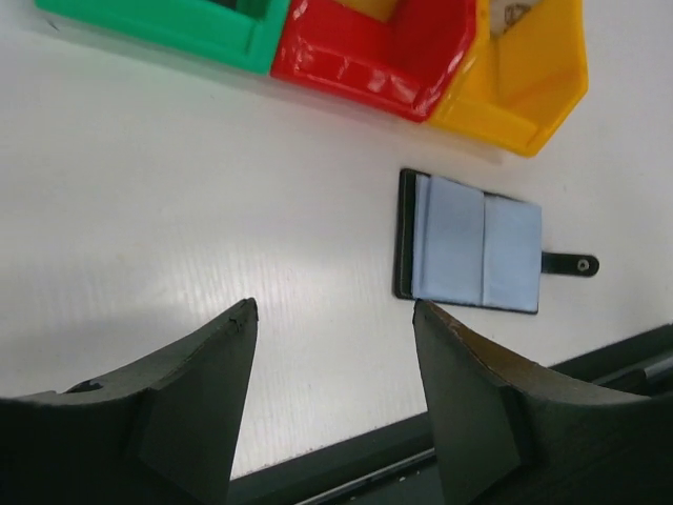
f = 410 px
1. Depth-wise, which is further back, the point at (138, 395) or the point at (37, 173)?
The point at (37, 173)
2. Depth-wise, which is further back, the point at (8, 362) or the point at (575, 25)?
The point at (575, 25)
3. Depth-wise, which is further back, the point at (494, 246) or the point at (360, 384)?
The point at (494, 246)
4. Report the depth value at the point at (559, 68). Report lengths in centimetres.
33.3cm
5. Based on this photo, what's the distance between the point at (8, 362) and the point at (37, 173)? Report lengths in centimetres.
9.7cm
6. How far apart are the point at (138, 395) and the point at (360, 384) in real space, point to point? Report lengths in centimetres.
24.0cm
